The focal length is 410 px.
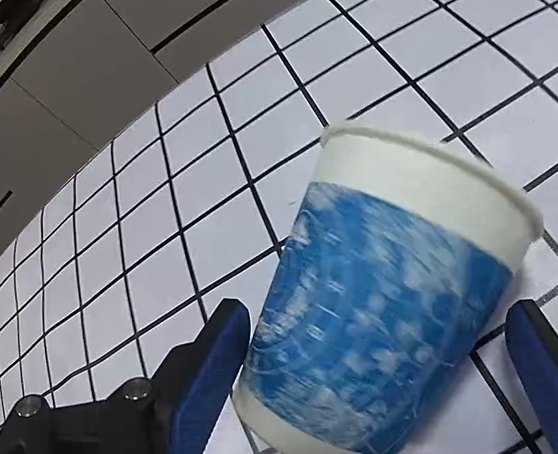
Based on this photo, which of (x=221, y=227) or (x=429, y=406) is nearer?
(x=429, y=406)

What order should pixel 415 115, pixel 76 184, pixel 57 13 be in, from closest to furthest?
1. pixel 415 115
2. pixel 76 184
3. pixel 57 13

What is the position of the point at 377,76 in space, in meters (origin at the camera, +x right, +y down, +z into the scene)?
(0.048, -0.077, 0.195)

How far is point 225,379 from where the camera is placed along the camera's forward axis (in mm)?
106

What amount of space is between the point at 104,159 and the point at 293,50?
16.1 centimetres

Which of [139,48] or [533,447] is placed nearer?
[533,447]

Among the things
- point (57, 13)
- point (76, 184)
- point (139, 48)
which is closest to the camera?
point (76, 184)

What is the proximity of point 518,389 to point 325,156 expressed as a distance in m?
0.099

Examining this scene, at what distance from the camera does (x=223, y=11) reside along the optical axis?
4.109 feet

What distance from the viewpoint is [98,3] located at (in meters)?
1.075

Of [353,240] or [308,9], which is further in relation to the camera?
[308,9]

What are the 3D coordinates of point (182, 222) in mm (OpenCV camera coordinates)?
(-52, -2, 218)

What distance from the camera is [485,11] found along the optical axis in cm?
17.9

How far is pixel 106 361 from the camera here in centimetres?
20.9

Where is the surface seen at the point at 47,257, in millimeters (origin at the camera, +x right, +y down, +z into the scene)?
(-180, 26, 280)

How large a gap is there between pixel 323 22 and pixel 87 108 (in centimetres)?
137.6

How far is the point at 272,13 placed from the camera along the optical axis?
131.9 centimetres

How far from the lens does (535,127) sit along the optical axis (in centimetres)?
14.4

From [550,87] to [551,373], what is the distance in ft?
0.440

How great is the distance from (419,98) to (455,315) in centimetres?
12.0

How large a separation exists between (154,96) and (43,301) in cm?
130.1

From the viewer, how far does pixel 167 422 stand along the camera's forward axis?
0.252ft

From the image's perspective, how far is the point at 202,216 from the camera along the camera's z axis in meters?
0.213
